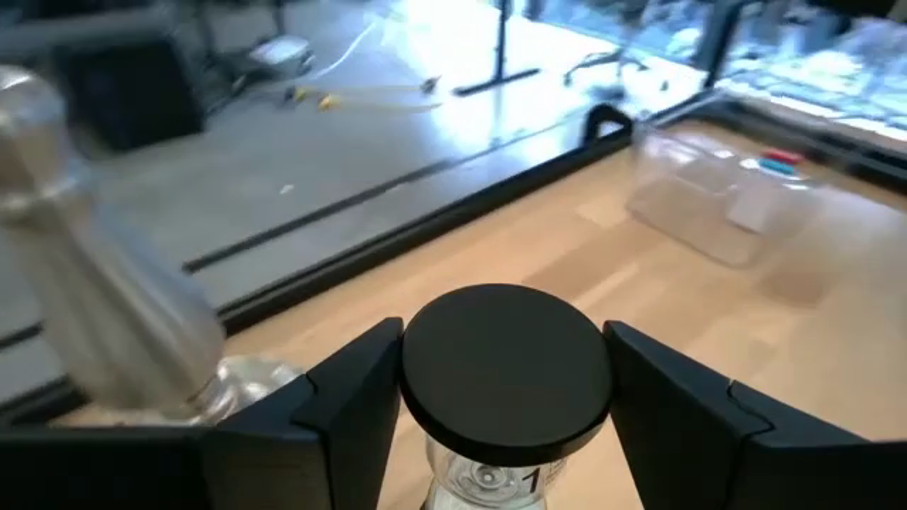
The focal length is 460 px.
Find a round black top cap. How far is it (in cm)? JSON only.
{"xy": [505, 384], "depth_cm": 9.1}
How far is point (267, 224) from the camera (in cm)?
190.6
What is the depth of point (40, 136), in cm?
14.4
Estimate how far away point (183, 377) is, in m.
0.204
